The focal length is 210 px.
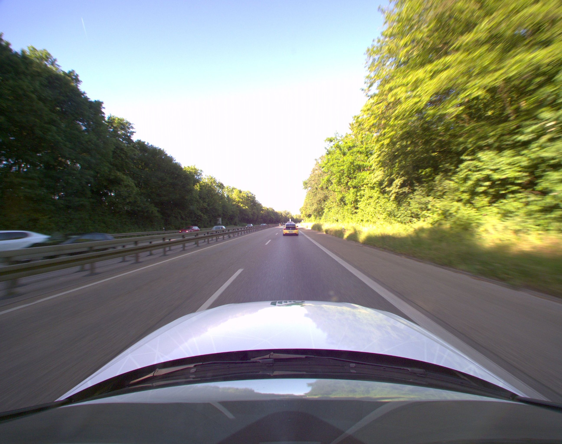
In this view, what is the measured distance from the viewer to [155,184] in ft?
109

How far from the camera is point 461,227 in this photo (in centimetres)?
1009

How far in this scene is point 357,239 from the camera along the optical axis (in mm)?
15612

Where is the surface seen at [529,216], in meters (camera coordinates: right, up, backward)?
(8.90, 0.15, -7.64)

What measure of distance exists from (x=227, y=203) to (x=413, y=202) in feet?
225

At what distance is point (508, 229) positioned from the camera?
8.09m

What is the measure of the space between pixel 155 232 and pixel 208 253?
1060 inches

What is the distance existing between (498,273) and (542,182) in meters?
4.56

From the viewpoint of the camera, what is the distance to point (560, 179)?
642cm

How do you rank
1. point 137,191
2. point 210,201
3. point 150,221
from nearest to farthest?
point 137,191 < point 150,221 < point 210,201

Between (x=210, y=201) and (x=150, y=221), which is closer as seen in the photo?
(x=150, y=221)

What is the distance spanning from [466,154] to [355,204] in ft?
51.7

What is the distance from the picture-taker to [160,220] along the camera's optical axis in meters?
38.5

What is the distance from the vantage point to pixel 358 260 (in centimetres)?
817

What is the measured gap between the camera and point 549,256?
456 centimetres

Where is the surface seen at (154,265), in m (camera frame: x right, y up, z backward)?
(-4.78, -1.63, -7.71)

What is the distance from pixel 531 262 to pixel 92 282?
11.1m

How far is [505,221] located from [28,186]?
32.9 metres

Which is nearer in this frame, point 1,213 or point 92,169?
point 1,213

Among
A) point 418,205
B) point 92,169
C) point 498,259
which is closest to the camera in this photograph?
point 498,259

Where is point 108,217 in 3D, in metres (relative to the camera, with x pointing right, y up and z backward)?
(-23.04, 0.46, -27.46)

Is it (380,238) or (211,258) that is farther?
(380,238)

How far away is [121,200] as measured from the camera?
2838 cm
